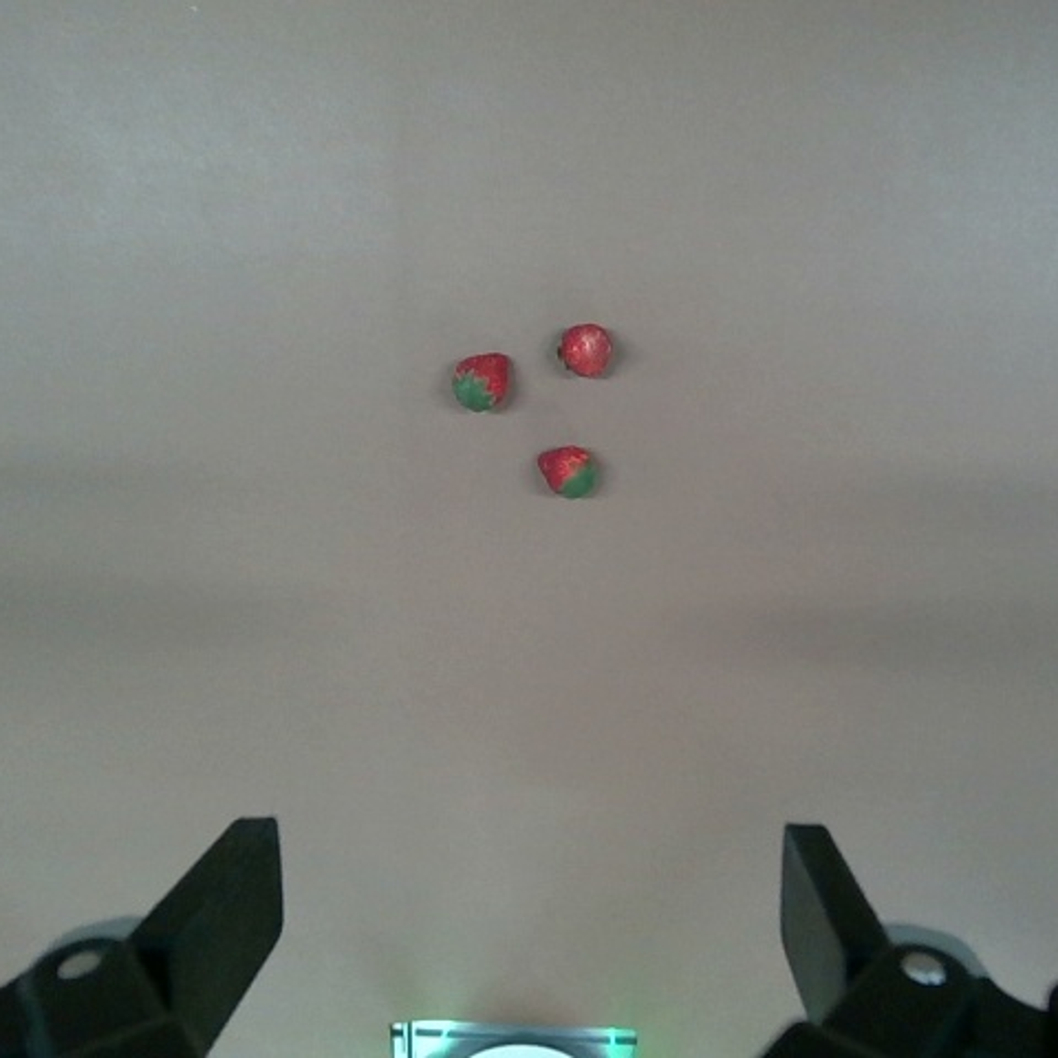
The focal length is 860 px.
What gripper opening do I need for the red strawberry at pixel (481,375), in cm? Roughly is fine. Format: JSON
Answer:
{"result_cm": 3}
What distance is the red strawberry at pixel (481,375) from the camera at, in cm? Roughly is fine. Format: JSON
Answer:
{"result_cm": 50}
